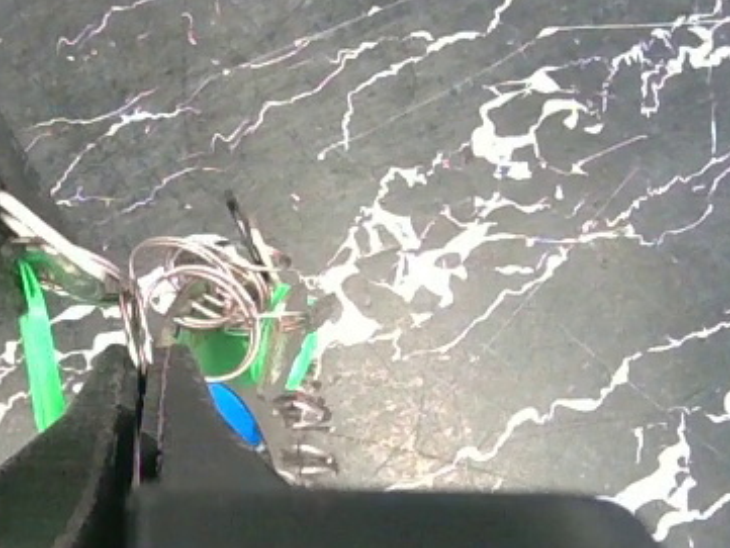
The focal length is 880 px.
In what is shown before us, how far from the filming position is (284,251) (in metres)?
0.312

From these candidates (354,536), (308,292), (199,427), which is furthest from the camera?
(308,292)

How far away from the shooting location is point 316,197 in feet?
1.037

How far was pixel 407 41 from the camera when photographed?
0.328 meters

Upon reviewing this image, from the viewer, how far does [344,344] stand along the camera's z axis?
30.9cm

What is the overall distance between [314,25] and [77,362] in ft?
0.495

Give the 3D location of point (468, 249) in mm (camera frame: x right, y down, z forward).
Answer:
(34, -9, 319)

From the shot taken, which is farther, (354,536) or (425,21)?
(425,21)

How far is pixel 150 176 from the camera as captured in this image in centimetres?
31.1

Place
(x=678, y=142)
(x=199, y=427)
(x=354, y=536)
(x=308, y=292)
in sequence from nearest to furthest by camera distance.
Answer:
(x=354, y=536) → (x=199, y=427) → (x=308, y=292) → (x=678, y=142)

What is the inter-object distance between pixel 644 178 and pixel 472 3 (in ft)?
0.287

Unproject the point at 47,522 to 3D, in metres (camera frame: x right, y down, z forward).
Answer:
(-0.027, 0.021, 0.072)

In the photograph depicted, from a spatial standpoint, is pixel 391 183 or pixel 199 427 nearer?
pixel 199 427

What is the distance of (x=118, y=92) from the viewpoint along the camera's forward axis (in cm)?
31.4

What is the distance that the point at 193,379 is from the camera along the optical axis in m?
0.121

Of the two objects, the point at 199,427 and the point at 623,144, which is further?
the point at 623,144

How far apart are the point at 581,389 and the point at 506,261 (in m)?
0.049

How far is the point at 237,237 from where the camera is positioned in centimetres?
31.1

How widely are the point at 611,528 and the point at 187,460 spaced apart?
0.202 ft

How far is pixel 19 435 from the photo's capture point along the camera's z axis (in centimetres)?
29.3

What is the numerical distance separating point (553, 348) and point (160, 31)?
18.1cm

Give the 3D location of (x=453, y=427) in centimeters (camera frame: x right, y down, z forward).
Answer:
(2.9, 5.2, 30.9)

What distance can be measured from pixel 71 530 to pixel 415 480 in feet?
0.809
